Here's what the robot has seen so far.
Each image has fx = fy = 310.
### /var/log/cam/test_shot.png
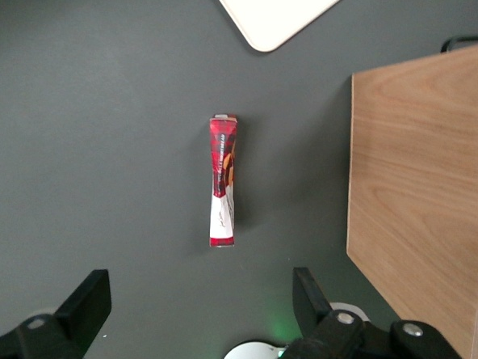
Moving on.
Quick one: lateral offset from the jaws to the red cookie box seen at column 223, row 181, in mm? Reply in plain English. Approximately 16 millimeters right.
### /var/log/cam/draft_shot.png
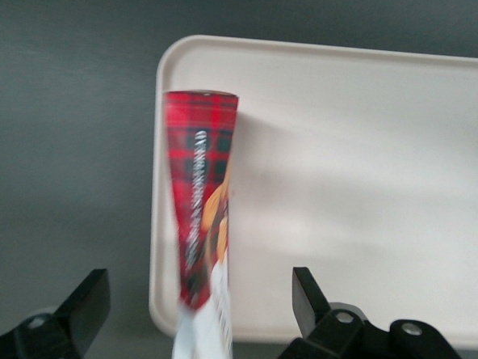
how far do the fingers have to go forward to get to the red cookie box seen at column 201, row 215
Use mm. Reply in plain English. Roughly 9 millimeters ahead of the tips.
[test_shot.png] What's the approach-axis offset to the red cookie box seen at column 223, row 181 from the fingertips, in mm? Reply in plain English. Estimated 329 millimeters.
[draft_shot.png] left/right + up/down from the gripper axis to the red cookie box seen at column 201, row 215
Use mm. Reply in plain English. The move is 1 millimeter right and 28 millimeters up.
